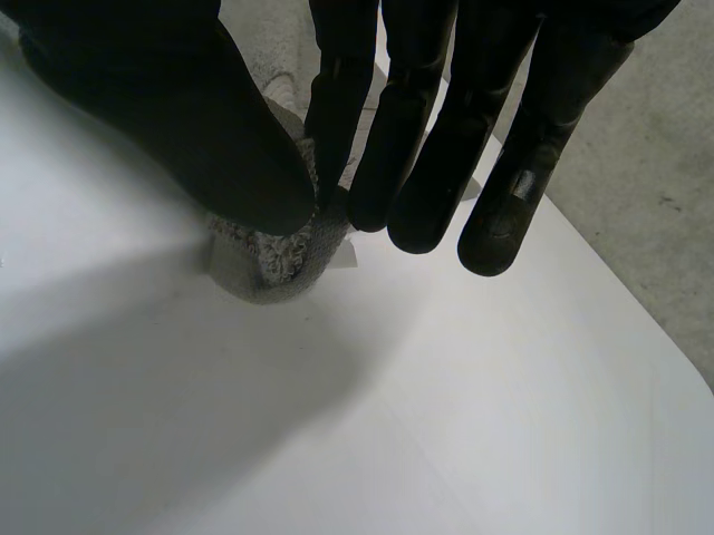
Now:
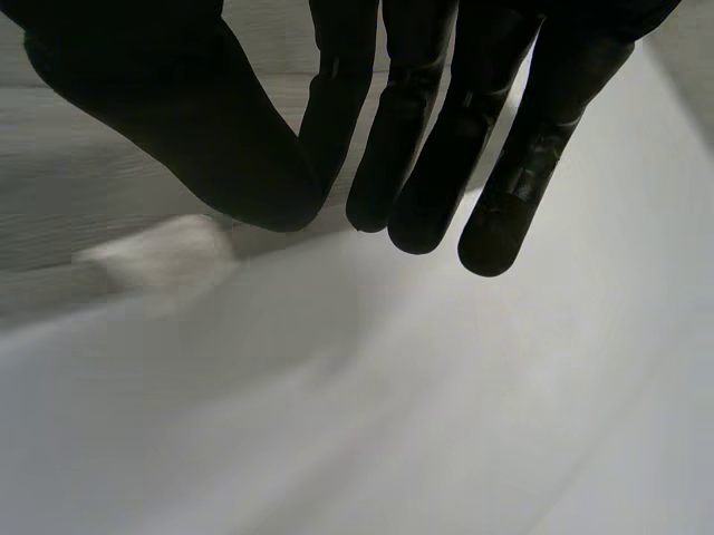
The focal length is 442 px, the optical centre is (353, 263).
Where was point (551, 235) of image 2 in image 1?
[491, 359]
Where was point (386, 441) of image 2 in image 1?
out of view
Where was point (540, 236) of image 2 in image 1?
[480, 364]
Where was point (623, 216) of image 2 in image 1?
[548, 319]
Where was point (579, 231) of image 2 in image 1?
[516, 346]
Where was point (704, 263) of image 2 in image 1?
[626, 356]
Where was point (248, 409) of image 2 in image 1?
out of view
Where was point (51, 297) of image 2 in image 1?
out of view
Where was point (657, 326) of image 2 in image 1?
[627, 449]
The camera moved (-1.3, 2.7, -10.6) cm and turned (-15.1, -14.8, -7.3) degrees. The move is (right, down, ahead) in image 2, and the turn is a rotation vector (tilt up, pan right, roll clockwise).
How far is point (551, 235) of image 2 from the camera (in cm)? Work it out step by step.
Same point in image 1: (491, 359)
Lens distortion: small
With the camera's turn undone = (491, 359) rotated by (15.1, 14.8, 7.3) degrees = (617, 271)
Shift in x = 617 - 551 = 66 px
Pixels from centre = 617 - 353 = 264 px
Depth = (focal length × move right - pixels from centre × move ahead) / shift = (442 × (-1.3) - 264 × (-10.6)) / 66 = (-574.6 - (-2798.4)) / 66 = 2223.8 / 66 = 33.7 cm
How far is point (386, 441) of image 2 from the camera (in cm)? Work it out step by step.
Same point in image 1: out of view, so can't triangulate
Estimated depth ≈ 23.2 cm
